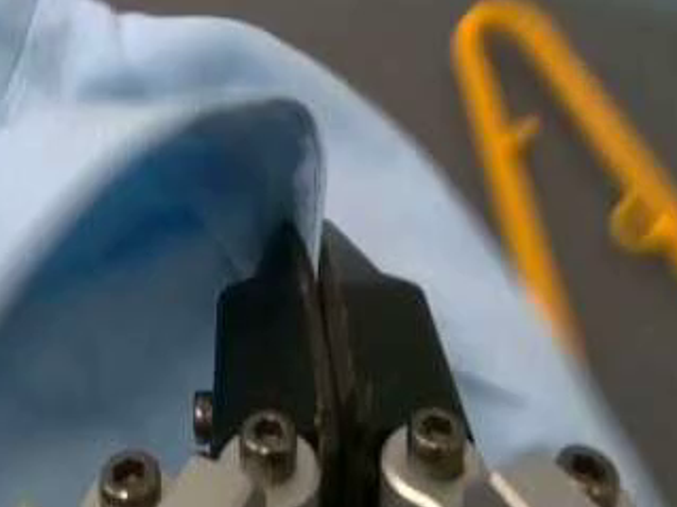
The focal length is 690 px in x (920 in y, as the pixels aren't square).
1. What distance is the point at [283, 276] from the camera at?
I'd estimate 4.9 inches.
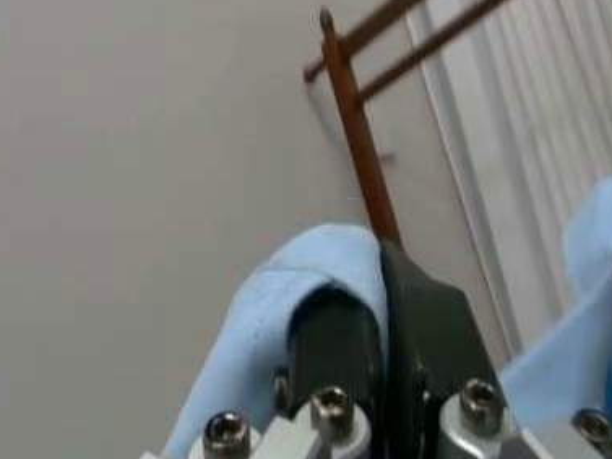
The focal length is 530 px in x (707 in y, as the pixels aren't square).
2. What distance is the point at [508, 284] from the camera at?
I'd estimate 49.6 inches.
